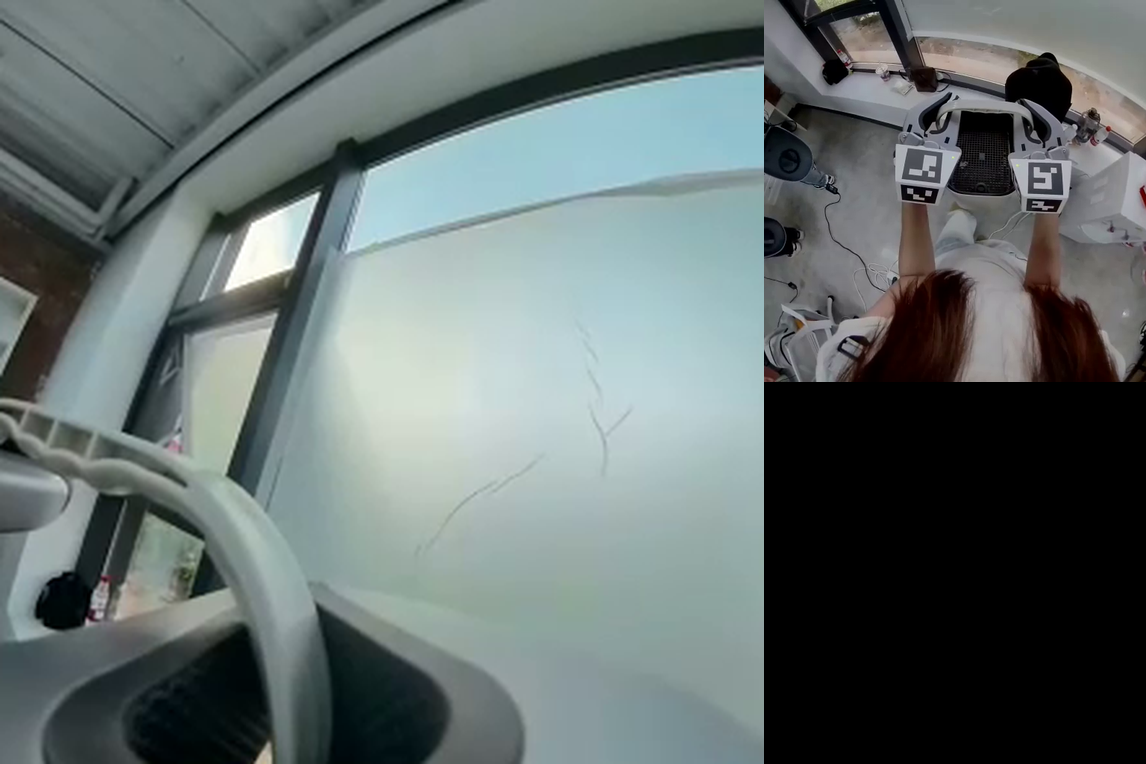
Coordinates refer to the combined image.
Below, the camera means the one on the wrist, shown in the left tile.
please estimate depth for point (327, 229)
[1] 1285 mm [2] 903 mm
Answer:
1
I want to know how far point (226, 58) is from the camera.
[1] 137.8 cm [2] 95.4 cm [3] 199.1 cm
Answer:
1
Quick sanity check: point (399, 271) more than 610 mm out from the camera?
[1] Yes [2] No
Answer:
1
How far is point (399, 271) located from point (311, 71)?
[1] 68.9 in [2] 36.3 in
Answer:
2
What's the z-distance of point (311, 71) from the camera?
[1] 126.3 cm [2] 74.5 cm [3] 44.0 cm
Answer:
1
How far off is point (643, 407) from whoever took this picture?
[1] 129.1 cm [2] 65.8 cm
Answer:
2
